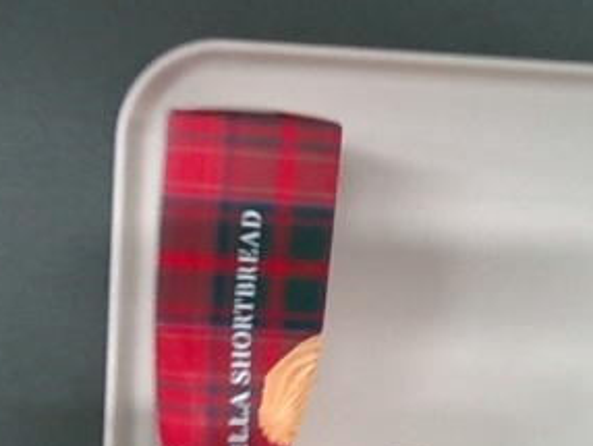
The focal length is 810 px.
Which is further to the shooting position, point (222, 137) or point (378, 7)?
point (378, 7)

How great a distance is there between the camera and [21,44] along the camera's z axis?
26.7 cm

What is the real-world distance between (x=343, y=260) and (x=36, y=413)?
12.3 cm

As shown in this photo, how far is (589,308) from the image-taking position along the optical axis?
0.32 metres

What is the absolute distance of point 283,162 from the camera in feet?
0.58

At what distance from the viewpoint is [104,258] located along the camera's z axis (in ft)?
0.92

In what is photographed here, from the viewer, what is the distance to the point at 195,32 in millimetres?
279

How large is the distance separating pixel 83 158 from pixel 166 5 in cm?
6.1

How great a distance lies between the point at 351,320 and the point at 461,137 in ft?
0.25

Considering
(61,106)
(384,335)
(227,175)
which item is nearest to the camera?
(227,175)

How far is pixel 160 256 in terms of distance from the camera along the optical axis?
180 mm

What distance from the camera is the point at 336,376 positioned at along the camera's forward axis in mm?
298

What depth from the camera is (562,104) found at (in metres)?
0.31

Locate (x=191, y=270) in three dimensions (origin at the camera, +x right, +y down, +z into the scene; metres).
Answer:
(-0.023, 0.011, 0.177)

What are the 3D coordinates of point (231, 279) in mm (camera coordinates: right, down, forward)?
(-15, 12, 177)

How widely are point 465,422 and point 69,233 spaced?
0.16 meters

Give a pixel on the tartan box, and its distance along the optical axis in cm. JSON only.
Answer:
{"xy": [249, 359], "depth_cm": 17.9}

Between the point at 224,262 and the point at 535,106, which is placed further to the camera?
the point at 535,106
